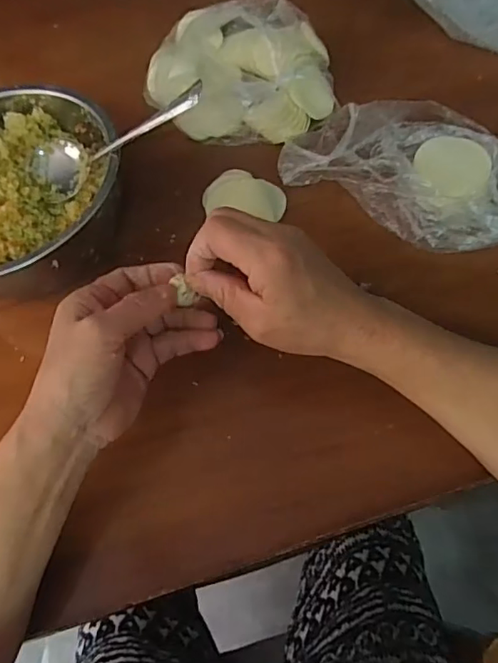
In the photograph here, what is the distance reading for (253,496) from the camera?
0.36 m

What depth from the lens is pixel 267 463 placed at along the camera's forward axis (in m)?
0.37

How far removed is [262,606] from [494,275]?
93.7cm

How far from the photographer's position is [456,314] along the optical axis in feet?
1.29

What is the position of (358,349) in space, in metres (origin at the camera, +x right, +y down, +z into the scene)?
(0.066, 0.011, 0.324)

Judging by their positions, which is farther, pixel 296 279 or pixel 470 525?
pixel 470 525

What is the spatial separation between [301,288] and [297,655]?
44.9 cm

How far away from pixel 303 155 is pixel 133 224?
15.7 cm

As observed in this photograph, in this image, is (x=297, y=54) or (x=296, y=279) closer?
(x=296, y=279)

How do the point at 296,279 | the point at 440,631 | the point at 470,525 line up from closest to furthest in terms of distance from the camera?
the point at 296,279, the point at 440,631, the point at 470,525

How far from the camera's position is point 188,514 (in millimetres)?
354

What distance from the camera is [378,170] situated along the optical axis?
420 millimetres

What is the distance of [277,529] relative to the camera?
35.4 centimetres

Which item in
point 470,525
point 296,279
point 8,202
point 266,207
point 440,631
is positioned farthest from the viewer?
point 470,525

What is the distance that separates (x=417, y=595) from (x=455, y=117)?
473 millimetres

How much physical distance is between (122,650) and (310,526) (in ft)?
1.17

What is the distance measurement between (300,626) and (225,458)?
32.8 cm

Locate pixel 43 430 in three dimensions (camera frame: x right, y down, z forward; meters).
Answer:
(-0.115, 0.056, 0.303)

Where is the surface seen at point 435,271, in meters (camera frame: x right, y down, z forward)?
(0.144, -0.047, 0.411)

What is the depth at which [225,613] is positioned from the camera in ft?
3.66

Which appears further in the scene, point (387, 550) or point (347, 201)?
point (387, 550)

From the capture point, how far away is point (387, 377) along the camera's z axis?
0.33 m

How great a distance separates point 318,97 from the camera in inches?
19.36
